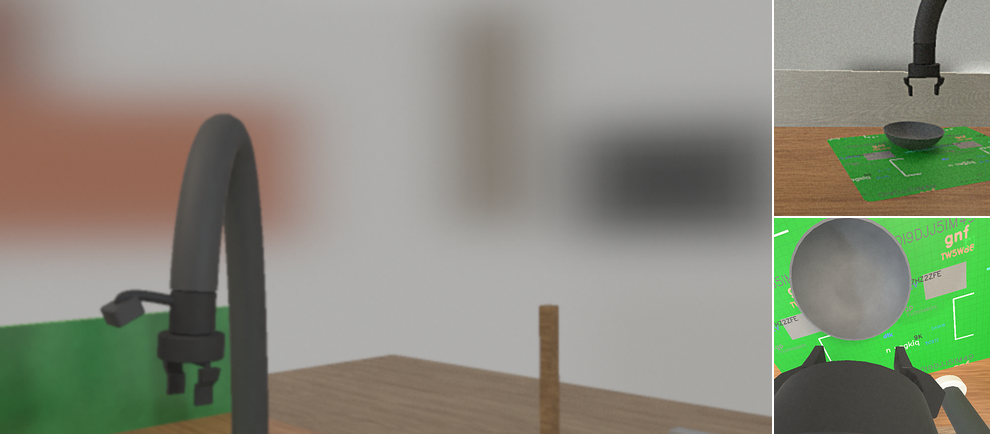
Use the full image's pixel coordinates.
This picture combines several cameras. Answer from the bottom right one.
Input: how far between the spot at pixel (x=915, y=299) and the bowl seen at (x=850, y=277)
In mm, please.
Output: 126 mm
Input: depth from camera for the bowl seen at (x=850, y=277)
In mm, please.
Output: 239 mm
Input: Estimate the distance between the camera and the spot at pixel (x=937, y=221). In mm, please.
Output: 224 mm
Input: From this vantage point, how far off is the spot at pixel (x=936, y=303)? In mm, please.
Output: 281 mm
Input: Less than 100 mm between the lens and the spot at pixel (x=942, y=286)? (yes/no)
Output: no
